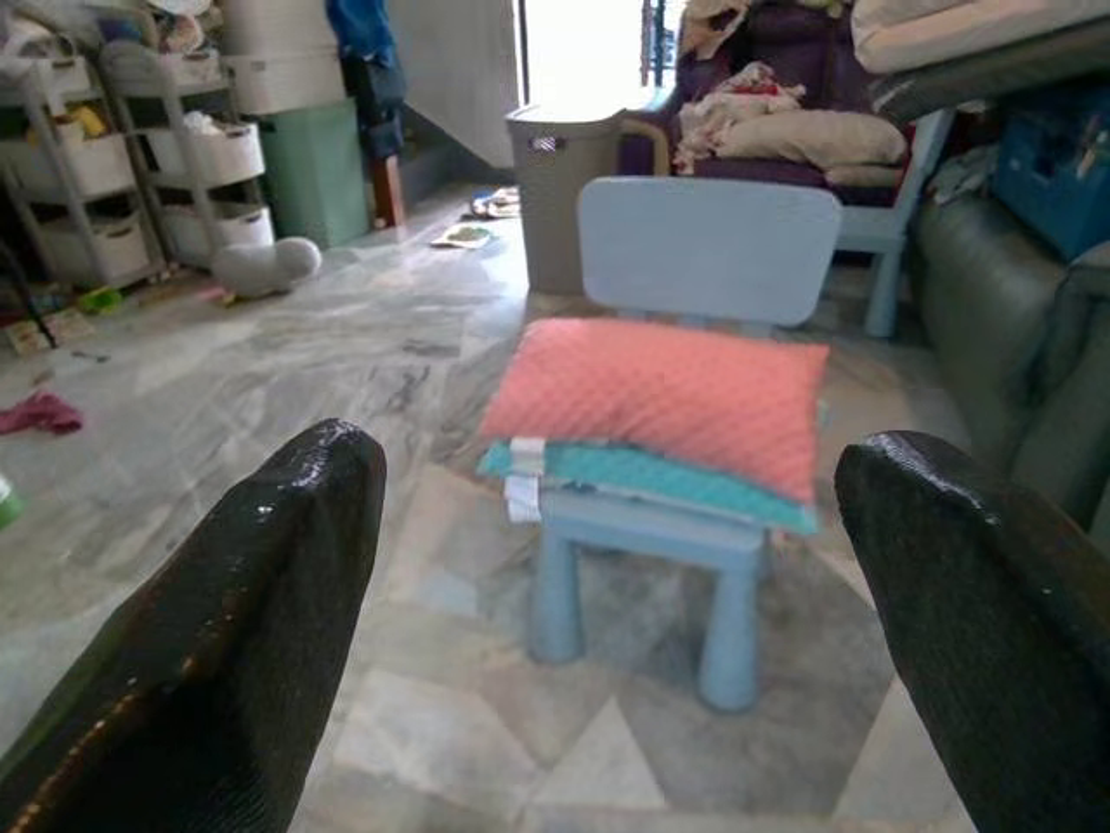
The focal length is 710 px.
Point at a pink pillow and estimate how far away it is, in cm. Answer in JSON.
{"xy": [725, 403], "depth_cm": 83.1}
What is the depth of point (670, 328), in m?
0.96
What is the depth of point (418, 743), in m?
0.96
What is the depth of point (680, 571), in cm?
120.6
